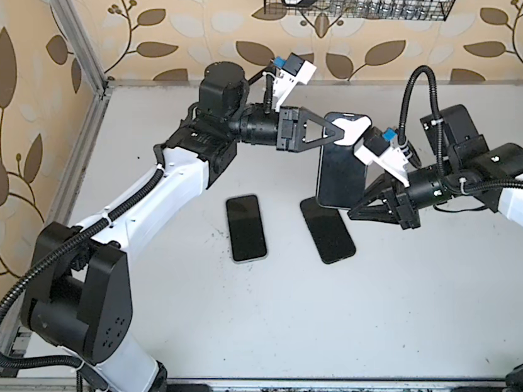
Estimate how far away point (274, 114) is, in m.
0.686
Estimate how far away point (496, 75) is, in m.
1.239
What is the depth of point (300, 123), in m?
0.683
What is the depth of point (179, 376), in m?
0.813
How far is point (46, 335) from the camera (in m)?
0.468
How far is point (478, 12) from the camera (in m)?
1.096
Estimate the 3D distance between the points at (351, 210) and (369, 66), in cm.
59.2
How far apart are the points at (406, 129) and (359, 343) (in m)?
0.417
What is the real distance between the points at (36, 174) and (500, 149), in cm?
91.2
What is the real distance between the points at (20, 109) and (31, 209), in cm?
21.7
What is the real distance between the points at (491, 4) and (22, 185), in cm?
109.4
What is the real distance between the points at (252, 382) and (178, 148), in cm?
44.3
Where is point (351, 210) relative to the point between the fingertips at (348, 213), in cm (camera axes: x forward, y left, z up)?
-1.4, -0.3, 0.7
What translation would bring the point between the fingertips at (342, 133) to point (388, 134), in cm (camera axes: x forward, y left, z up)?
-4.2, -6.1, -0.1
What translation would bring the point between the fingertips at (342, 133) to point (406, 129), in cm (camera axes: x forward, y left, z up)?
-4.9, -8.5, 0.6
